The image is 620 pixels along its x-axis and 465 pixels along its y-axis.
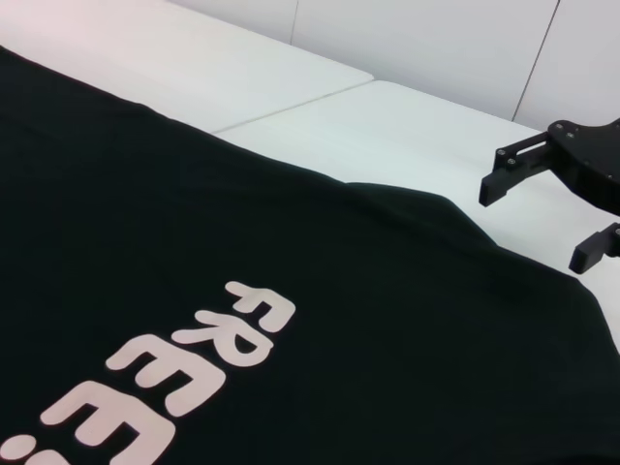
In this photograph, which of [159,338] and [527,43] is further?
[527,43]

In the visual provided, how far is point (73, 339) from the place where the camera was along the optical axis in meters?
0.29

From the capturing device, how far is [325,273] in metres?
0.38

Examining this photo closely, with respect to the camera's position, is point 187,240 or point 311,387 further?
point 187,240

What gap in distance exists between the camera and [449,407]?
11.71 inches

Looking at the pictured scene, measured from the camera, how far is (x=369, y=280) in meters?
0.38

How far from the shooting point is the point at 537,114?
0.82m

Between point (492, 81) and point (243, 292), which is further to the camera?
point (492, 81)

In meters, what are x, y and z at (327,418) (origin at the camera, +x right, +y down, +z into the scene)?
(0.011, 0.085, 0.275)

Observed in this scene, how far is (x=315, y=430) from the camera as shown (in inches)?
10.55

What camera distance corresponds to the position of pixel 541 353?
0.35 meters

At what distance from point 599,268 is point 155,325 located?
13.97 inches

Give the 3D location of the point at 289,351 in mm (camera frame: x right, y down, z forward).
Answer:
(-7, 61, 311)

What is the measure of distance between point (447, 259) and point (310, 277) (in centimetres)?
10.7

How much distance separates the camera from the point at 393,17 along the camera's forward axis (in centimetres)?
85.8

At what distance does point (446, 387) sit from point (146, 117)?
0.37 m

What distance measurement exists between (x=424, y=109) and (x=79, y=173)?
487 millimetres

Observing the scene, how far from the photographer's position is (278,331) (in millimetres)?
323

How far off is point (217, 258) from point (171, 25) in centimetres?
60.8

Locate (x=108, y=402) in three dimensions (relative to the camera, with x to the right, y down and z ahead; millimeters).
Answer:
(-85, 73, 259)

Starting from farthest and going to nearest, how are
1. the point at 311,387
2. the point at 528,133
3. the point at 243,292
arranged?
1. the point at 528,133
2. the point at 243,292
3. the point at 311,387

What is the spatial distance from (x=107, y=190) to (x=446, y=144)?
399 mm

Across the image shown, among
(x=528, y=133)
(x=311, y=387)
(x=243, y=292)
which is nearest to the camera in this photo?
(x=311, y=387)
